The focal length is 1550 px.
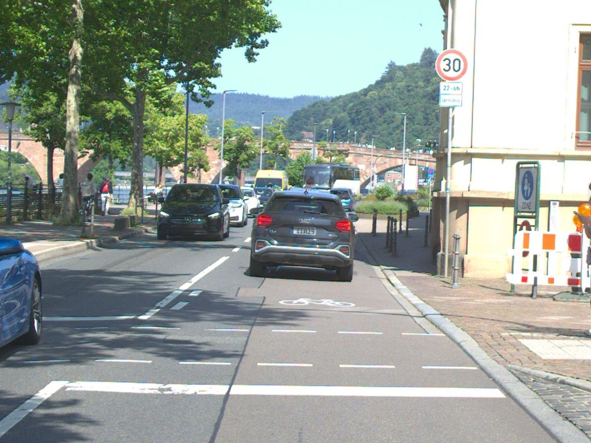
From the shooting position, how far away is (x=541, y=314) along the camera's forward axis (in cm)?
2033

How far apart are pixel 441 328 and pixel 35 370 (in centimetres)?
612

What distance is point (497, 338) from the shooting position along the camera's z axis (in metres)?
15.7

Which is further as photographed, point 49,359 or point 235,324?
point 235,324

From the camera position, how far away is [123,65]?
51555 millimetres

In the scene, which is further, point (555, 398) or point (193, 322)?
point (193, 322)

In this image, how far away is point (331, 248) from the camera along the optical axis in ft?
83.2

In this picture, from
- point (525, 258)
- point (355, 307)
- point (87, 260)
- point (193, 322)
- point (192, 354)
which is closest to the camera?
point (192, 354)

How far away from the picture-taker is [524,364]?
44.7ft

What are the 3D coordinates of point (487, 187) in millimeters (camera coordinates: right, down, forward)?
(3512, -604, 28295)

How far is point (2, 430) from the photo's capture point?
950cm

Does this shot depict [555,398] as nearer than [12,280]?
Yes

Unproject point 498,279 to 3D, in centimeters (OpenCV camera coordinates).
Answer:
(369, 105, 2823)

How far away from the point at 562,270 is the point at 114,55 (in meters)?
25.6

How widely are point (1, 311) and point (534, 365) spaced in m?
4.60

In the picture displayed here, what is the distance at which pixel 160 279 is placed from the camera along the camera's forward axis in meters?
25.3

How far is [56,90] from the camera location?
64566 millimetres

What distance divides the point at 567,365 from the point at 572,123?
1518 cm

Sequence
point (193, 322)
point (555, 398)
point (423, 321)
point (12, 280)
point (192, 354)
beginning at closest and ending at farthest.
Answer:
point (555, 398)
point (12, 280)
point (192, 354)
point (193, 322)
point (423, 321)

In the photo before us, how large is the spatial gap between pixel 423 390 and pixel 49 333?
4523mm

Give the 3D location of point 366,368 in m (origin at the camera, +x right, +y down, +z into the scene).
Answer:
(0.60, 1.24, 13.18)

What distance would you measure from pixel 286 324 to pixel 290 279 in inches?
368

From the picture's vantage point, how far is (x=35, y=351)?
14.4 metres
